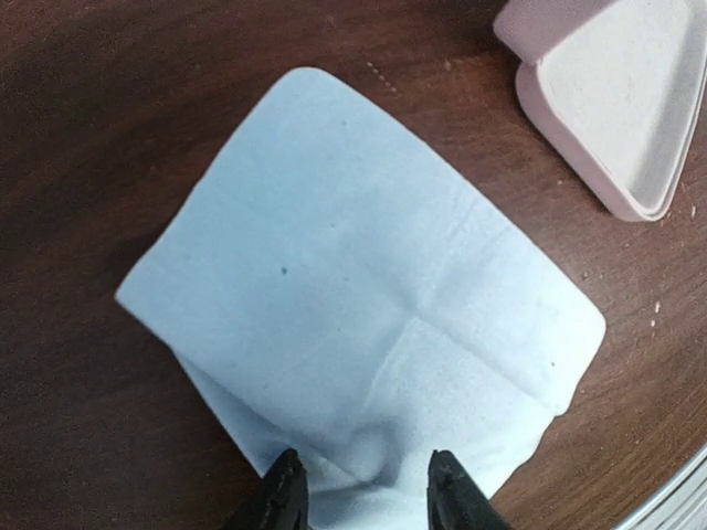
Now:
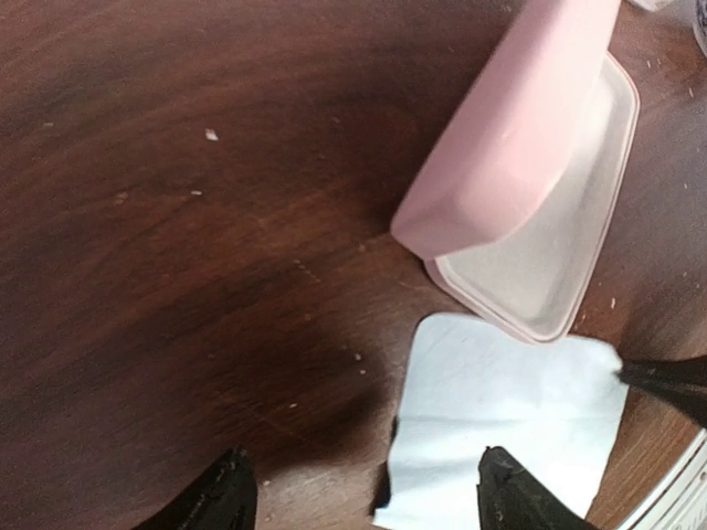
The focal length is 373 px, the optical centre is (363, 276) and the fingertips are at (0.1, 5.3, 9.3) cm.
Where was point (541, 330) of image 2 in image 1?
[639, 202]
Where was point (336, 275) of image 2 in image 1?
[415, 88]
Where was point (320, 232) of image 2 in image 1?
[400, 39]
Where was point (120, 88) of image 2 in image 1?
out of view
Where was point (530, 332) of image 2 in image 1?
[630, 199]
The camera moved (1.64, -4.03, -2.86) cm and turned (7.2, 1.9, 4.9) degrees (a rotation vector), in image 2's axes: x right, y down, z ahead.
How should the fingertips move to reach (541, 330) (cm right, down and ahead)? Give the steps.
Match in image 1: (639, 202)
Lens distortion: too large to triangulate
Depth by eye ≈ 13.5 cm
Right of the camera ≈ 7.1 cm
Down from the camera ≈ 2.2 cm
From the fingertips = (right, down, depth) − fingertips = (7.1, 2.2, 13.5) − (0.1, 5.3, 9.3) = (7.0, -3.1, 4.2) cm
Between the fingers? no
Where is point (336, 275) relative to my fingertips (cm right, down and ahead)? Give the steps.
Match in image 1: (415, 88)
Lens distortion: too large to triangulate
Depth by eye ≈ 12.7 cm
Right of the camera = (x − centre x) × depth / focal length = (336 − 363) × 12.7 / 373 = -0.9 cm
Down from the camera = (y − centre y) × depth / focal length = (275 − 276) × 12.7 / 373 = 0.0 cm
From the fingertips = (right, down, depth) − fingertips = (-0.9, 0.0, 12.7) − (0.1, 5.3, 9.3) = (-1.0, -5.3, 3.4) cm
Between the fingers? no
